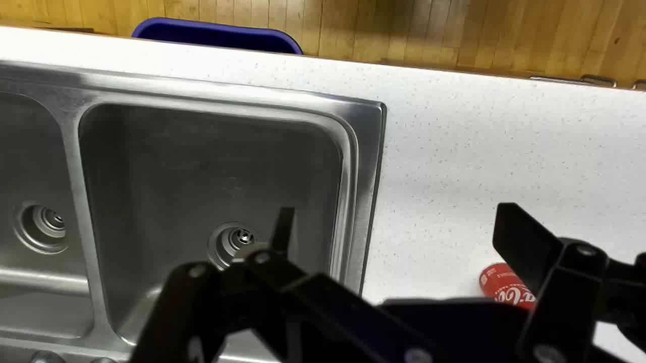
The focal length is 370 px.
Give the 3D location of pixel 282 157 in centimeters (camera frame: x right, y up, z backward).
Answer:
(-7.0, 4.1, -60.6)

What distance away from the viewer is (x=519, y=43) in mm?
1184

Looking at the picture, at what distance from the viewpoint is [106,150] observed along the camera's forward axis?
1.830ft

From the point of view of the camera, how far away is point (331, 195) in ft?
1.711

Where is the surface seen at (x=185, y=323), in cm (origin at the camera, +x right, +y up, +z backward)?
(-3.3, -3.4, -8.8)

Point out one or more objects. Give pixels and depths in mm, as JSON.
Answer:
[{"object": "can", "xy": [504, 287], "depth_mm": 507}]

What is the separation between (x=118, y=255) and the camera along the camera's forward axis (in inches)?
23.62

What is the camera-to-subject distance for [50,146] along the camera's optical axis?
0.584 meters

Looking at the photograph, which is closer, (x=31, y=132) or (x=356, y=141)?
(x=356, y=141)

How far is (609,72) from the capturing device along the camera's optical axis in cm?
120.9

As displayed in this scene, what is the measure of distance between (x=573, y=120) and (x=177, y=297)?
48.8 centimetres

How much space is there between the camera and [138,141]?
0.608 metres

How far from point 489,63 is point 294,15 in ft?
2.169

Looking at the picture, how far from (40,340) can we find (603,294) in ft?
2.593

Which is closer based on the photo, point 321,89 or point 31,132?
point 321,89

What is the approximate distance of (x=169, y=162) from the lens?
627 mm

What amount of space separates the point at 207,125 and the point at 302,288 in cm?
55.1
